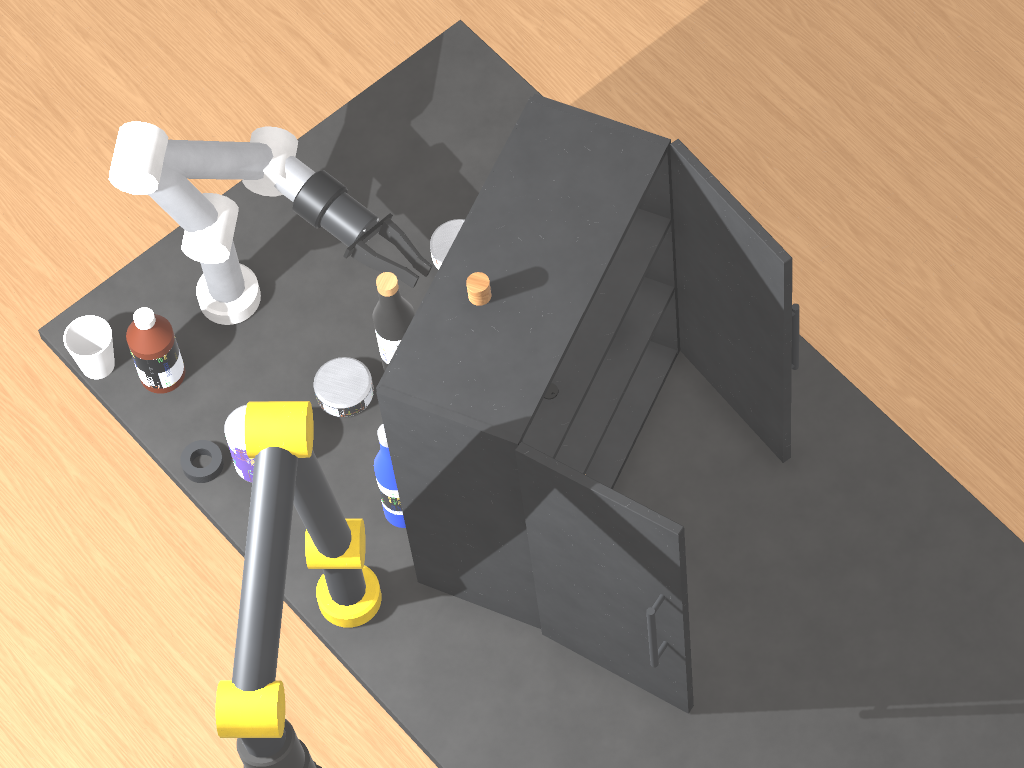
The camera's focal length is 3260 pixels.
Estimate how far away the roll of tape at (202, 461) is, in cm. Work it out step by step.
Physical size ≈ 5.9 cm
Opposite edges: (182, 468), (221, 455)
Size in pixels = √((221 − 182)² + (468 − 455)²) = 41 px
Distance from the camera = focal length × physical size / size in pixels = 3260 × 5.9 / 41 = 469.1 cm
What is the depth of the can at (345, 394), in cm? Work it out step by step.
Physical size ≈ 9.0 cm
Opposite edges: (336, 358), (350, 415)
Size in pixels = √((350 − 336)² + (415 − 358)²) = 59 px
Distance from the camera = focal length × physical size / size in pixels = 3260 × 9.0 / 59 = 497.3 cm
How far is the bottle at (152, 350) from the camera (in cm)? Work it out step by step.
Physical size ≈ 6.4 cm
Opposite edges: (133, 357), (176, 342)
Size in pixels = √((176 − 133)² + (357 − 342)²) = 46 px
Distance from the camera = focal length × physical size / size in pixels = 3260 × 6.4 / 46 = 453.6 cm
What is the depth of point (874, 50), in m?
5.902
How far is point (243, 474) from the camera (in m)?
4.671
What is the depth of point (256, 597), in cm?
388.5
